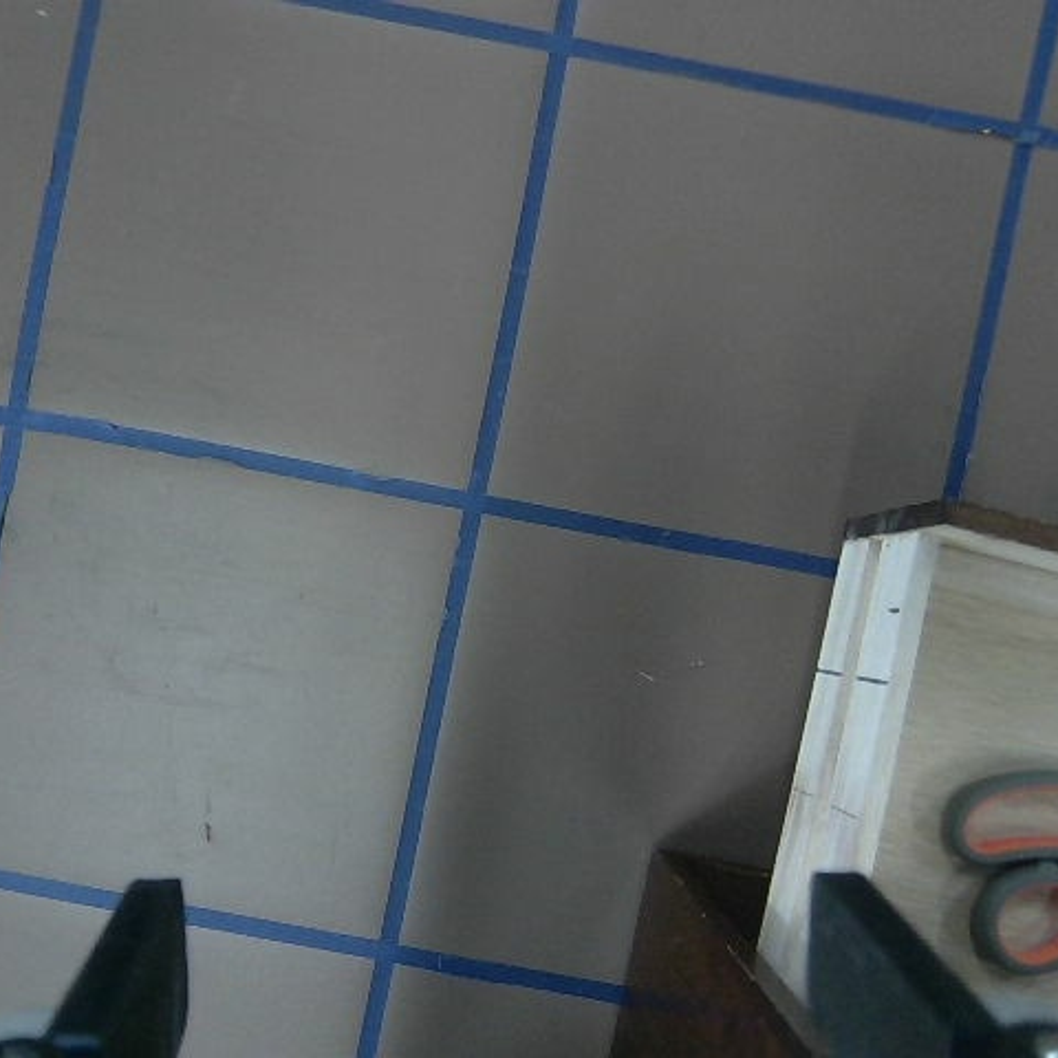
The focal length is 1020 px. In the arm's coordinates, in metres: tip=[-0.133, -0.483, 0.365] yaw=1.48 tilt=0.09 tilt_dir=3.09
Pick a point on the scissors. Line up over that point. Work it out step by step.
Scissors: at (1030, 825)
Going straight down, the gripper lands at: (438, 631)
Error right in the image ≈ 0.234 m
Error up in the image ≈ -0.065 m
Image right, in the arm's axes = (cos(yaw), sin(yaw)) = (cos(1.48), sin(1.48)) = (0.091, 0.996)
Image up, in the arm's axes = (-sin(yaw), cos(yaw)) = (-0.996, 0.091)
Move = error right × image right + error up × image up = 0.234 × (0.091, 0.996) + (-0.065) × (-0.996, 0.091) = (0.086, 0.227) m
Goal = tip + move = (-0.133, -0.483) + (0.086, 0.227) = (-0.047, -0.256) m
Length of the move = √(0.086² + 0.227²) = 0.243 m
Lined up before moving (within 0.02 m)? 0.243 ≥ 0.02, so no
